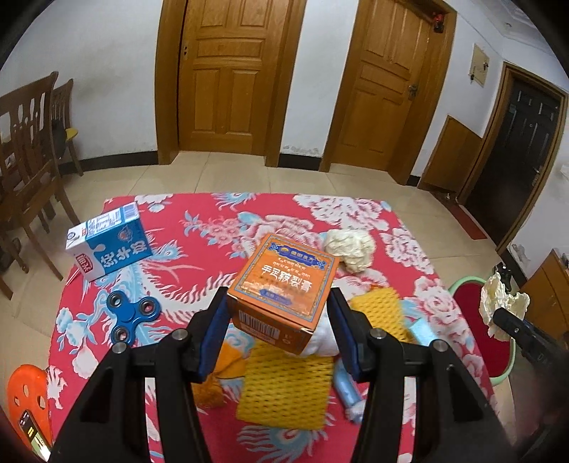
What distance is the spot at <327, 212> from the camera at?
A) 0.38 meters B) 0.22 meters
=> A
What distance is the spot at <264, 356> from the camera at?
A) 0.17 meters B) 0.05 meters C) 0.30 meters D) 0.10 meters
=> A
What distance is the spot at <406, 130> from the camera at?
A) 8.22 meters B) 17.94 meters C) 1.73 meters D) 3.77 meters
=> C
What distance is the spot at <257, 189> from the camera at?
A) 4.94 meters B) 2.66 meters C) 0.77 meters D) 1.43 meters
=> D
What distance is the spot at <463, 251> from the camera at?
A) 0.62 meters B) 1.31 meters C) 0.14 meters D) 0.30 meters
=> B
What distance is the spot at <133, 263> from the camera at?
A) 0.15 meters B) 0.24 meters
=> B
